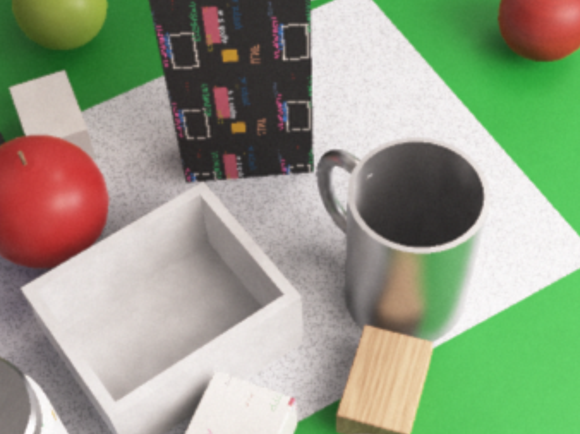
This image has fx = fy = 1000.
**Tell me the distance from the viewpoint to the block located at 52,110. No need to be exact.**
Roughly 67 cm.

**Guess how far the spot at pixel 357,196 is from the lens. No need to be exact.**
Roughly 56 cm.

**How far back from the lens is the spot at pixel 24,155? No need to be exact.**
Roughly 59 cm.

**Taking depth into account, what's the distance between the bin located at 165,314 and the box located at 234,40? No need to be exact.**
Roughly 17 cm.

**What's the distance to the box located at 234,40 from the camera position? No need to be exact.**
Roughly 57 cm.

